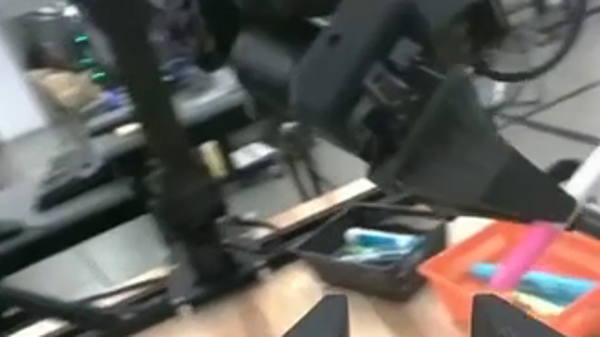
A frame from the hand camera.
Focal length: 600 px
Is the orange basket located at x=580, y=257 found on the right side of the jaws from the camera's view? Yes
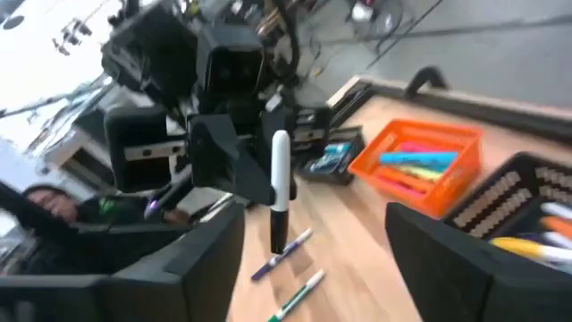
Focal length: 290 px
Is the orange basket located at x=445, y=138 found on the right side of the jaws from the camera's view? Yes
